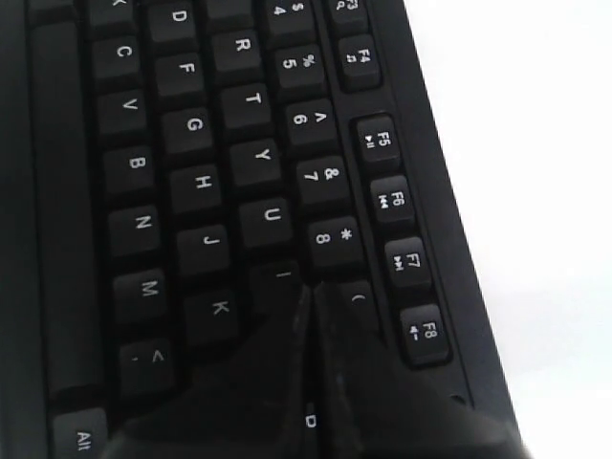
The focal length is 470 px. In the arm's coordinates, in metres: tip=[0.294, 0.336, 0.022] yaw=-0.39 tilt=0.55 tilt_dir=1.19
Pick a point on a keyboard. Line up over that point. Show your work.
Keyboard: at (236, 152)
Going straight down, the gripper lands at: (310, 339)
Gap right in the picture ~ -0.024 m
Gap up in the picture ~ 0.055 m
Picture right, in the arm's axes = (cos(yaw), sin(yaw)) = (cos(-0.39), sin(-0.39)) = (0.925, -0.380)
Picture up, in the arm's axes = (-sin(yaw), cos(yaw)) = (0.380, 0.925)
Move = gap right * picture right + gap up * picture up = -0.024 * (0.925, -0.380) + 0.055 * (0.380, 0.925) = (-0.001, 0.060) m
New position = tip + move = (0.294, 0.336) + (-0.001, 0.060) = (0.293, 0.396) m
Length of the move = sqrt((-0.001)**2 + 0.060**2) = 0.060 m
Lined up before the move (within 0.02 m)? 0.060 >= 0.02, so no
